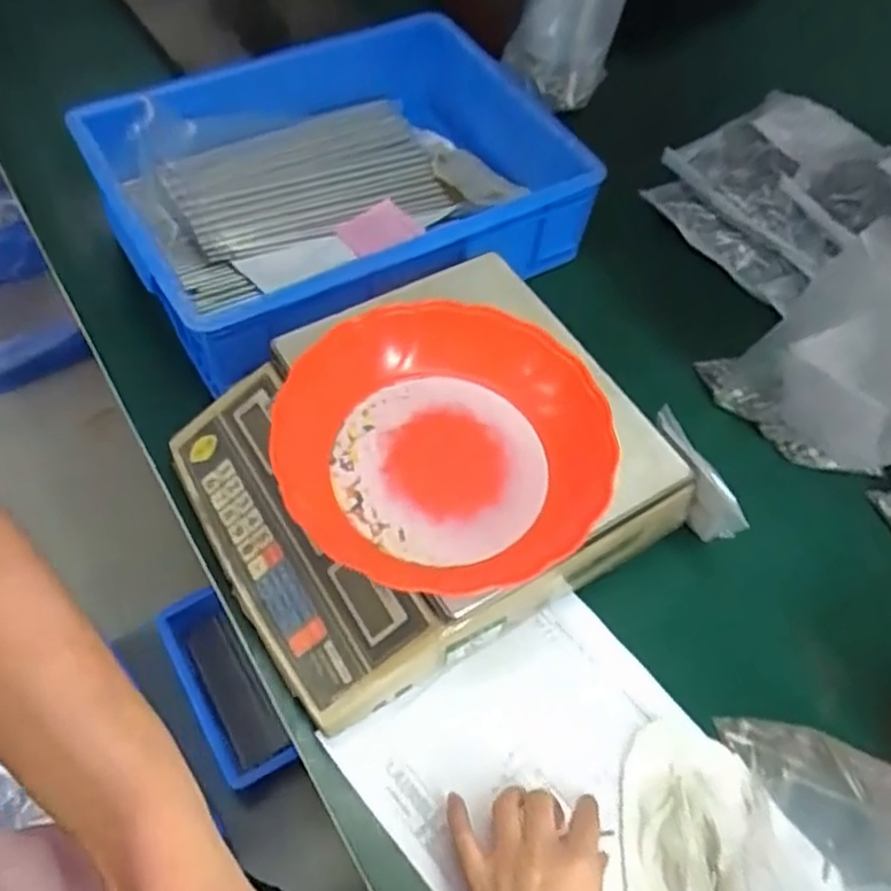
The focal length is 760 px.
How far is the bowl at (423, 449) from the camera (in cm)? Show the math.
Edges: (268, 449), (620, 449)
Physical span ≈ 23.4 cm
Span in the image = 620 − 268 = 352 px
Depth = focal length × physical span ÷ span in the image = 760 × 23.4 ÷ 352 = 50.5 cm
